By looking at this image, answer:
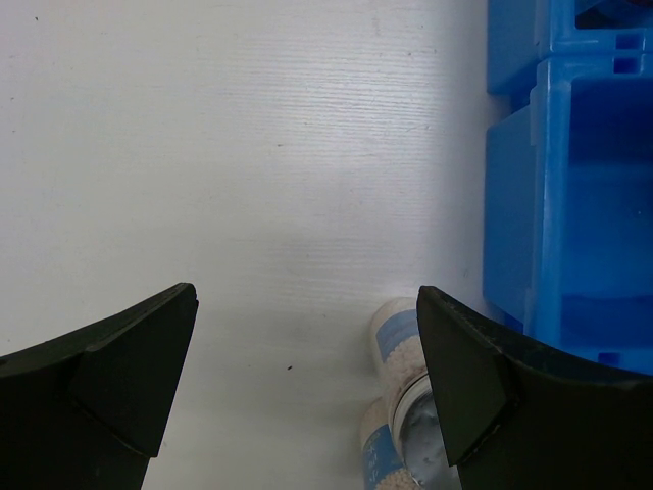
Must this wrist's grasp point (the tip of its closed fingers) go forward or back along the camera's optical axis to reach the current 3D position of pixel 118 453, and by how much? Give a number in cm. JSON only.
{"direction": "back", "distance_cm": 5.3}

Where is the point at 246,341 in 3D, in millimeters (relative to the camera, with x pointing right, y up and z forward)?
(-58, -74, 322)

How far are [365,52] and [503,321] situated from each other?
228mm

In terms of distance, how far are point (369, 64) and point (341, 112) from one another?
0.04 metres

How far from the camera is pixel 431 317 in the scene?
0.13m

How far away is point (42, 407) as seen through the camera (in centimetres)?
7.0

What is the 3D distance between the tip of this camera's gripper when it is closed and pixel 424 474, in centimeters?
9.7

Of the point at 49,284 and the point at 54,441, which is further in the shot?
the point at 49,284

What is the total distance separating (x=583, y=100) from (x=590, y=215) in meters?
0.11

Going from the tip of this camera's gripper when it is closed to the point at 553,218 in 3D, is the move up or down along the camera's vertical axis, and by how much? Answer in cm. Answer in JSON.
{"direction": "up", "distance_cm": 3.1}

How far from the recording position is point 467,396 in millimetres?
98

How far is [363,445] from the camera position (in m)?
0.29

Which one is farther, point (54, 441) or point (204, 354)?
point (204, 354)

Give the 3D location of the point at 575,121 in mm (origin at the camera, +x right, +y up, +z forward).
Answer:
(175, 86, 269)

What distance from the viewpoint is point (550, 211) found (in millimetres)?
192

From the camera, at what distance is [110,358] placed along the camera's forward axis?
92 mm

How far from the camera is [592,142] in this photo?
28.9 cm

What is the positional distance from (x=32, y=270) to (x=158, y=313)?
279 mm

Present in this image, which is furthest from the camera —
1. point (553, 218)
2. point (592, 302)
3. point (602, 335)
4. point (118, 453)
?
point (592, 302)

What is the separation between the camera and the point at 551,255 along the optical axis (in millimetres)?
195

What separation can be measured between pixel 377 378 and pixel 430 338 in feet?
0.66

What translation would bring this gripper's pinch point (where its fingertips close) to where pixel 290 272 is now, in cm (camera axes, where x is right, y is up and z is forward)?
(-1.7, -0.1, 16.5)

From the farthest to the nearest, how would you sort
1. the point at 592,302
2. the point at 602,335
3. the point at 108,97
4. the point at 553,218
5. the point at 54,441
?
the point at 108,97
the point at 592,302
the point at 602,335
the point at 553,218
the point at 54,441

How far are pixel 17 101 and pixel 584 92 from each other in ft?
1.28

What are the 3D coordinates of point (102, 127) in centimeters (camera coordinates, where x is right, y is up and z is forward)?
(-16.9, 9.5, 31.0)

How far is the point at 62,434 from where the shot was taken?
0.250 ft

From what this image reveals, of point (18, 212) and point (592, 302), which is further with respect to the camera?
point (18, 212)
